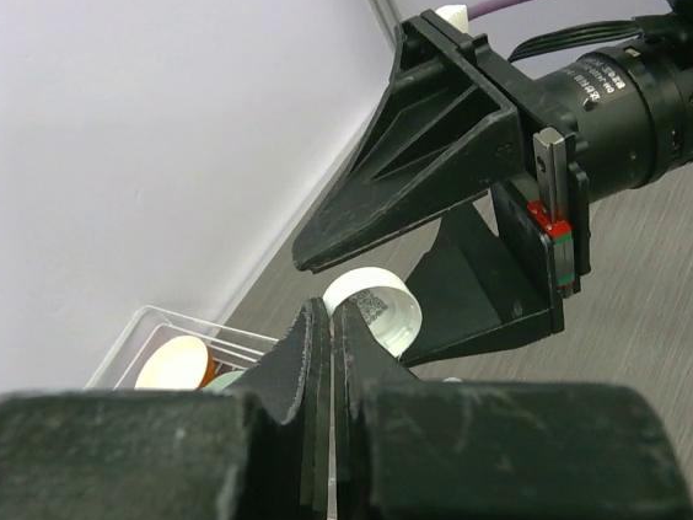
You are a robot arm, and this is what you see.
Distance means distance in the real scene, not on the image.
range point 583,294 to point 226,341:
18.8 inches
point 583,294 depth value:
19.9 inches
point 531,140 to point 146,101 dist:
22.5 inches
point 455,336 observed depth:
7.6 inches
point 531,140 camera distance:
6.5 inches
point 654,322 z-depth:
18.1 inches
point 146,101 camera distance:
24.0 inches
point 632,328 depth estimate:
18.3 inches
